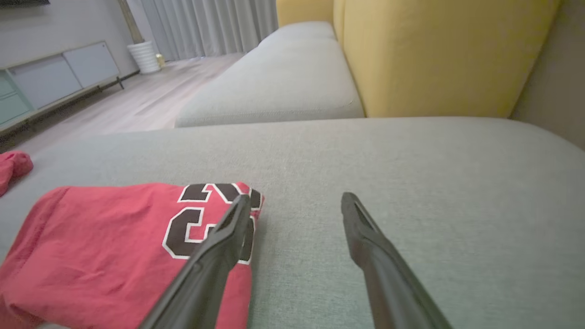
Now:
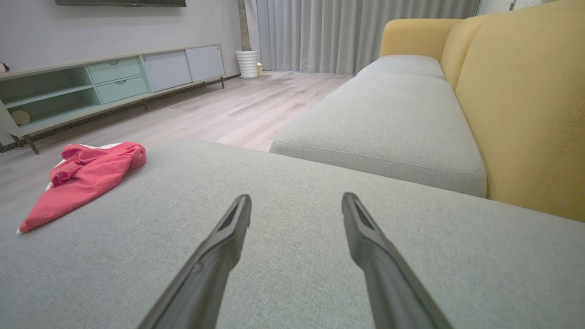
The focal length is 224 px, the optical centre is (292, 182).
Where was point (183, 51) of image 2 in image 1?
[61, 55]
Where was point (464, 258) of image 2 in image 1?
[318, 154]
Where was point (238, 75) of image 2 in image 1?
[138, 71]
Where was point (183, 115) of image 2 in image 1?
[82, 127]
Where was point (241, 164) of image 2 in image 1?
[136, 142]
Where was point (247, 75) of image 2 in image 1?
[148, 69]
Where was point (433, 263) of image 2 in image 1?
[294, 163]
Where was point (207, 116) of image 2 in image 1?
[111, 121]
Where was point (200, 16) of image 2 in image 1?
[72, 13]
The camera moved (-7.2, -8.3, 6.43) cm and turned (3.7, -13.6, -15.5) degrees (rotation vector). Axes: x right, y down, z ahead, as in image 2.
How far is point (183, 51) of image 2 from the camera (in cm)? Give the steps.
Match in image 1: (61, 55)
Lens distortion: too large to triangulate
Estimated depth ≈ 226.5 cm
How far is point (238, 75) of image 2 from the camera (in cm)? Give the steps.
Match in image 1: (138, 71)
Lens distortion: small
With the camera's turn undone = (138, 71) rotated by (-3.7, 13.6, 15.5) degrees = (237, 73)
Parallax in y = 73 − 75 = -2 px, too small to triangulate
Estimated depth ≈ 356.0 cm
